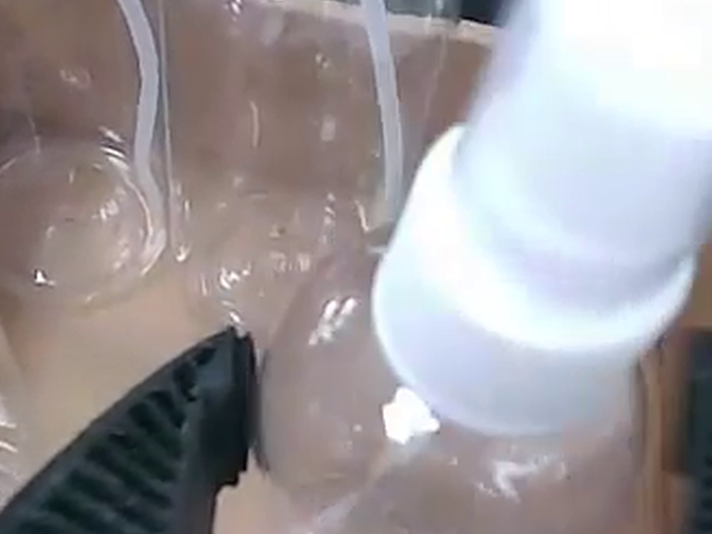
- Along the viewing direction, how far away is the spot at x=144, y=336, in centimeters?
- ~19.5 centimeters
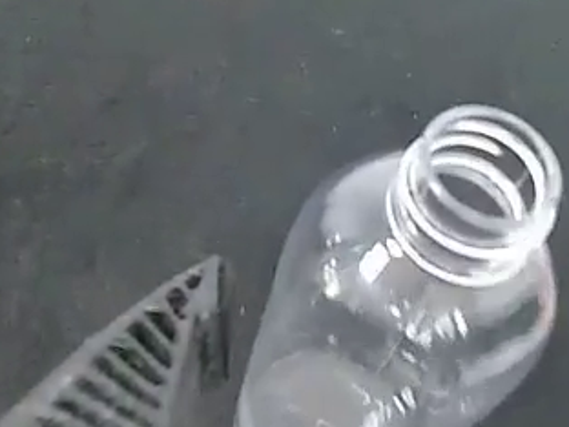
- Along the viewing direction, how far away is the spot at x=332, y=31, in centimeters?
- ~24.5 centimeters
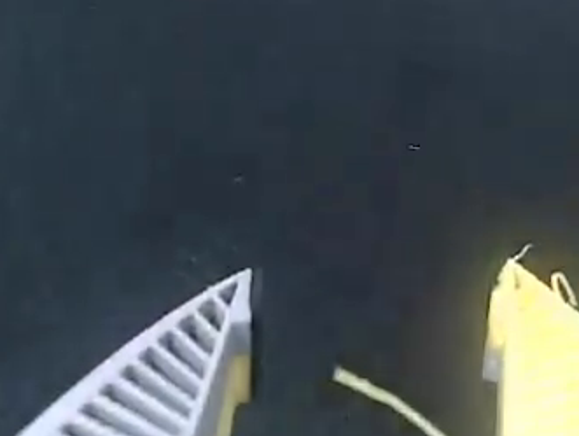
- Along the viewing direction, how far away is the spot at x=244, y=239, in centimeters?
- ~27.5 centimeters
